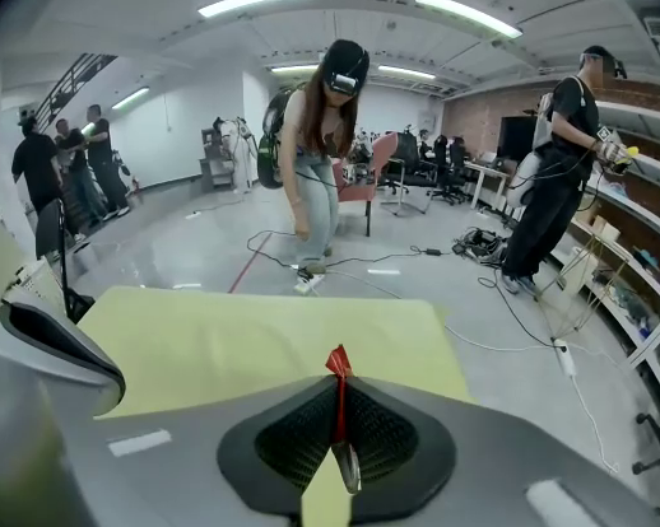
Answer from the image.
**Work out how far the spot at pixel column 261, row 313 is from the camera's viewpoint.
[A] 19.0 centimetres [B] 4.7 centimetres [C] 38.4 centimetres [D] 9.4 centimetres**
[C]

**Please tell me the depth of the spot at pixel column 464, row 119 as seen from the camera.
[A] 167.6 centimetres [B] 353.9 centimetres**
[B]

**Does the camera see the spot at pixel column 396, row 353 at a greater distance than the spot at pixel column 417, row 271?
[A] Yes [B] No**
[B]

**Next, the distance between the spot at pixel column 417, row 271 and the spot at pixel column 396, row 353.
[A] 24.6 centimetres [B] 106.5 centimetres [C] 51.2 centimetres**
[B]

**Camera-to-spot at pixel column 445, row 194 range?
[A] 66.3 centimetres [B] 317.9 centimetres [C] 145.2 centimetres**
[B]

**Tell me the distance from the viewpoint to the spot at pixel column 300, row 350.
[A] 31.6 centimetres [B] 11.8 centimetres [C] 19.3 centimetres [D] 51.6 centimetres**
[A]

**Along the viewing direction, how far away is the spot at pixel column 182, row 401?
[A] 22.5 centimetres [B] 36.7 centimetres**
[A]

